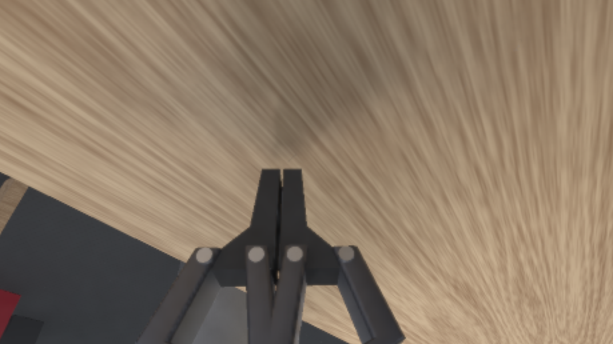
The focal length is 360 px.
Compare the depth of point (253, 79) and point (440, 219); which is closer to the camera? point (253, 79)
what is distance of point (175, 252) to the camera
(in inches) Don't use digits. eight inches
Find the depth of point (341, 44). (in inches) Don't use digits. four inches
